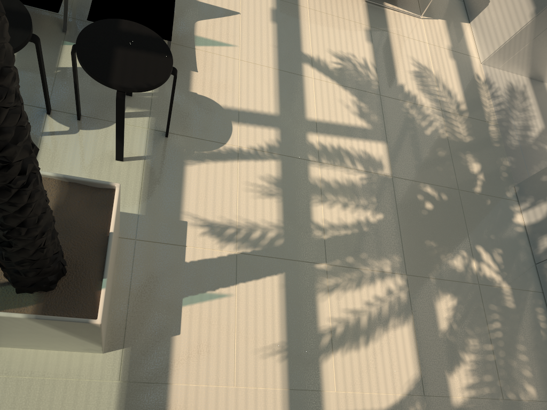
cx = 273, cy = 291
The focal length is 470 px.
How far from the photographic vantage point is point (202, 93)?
4500 mm

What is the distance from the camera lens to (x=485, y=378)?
420cm

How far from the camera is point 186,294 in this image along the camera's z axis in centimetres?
365

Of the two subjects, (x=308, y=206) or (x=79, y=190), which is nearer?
(x=79, y=190)

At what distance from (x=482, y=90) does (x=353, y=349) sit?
164 inches

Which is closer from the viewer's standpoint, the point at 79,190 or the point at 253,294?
the point at 79,190

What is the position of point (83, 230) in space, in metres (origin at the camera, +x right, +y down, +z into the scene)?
(-1.20, -0.39, 2.93)

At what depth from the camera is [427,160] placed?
510 cm

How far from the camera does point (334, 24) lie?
18.2 ft

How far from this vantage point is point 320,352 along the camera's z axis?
3.80m

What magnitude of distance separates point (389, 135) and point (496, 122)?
66.7 inches

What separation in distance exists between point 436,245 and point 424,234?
0.16m

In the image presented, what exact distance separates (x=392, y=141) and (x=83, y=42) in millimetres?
3165

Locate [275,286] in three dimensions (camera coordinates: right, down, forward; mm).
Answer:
(16, -39, 3912)

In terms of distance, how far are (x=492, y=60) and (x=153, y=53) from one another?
15.7ft

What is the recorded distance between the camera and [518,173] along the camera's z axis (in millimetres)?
5506

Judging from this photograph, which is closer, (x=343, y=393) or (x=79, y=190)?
(x=79, y=190)

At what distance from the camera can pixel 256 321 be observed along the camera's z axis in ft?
12.3

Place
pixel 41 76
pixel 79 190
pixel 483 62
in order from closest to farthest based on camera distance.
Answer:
pixel 79 190 → pixel 41 76 → pixel 483 62

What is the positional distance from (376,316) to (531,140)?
11.8 ft

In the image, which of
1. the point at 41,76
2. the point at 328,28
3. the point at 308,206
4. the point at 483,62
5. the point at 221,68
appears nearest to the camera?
the point at 41,76

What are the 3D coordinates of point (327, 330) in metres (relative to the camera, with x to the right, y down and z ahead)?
(0.45, 0.33, 3.90)

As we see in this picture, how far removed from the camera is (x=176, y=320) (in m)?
3.54
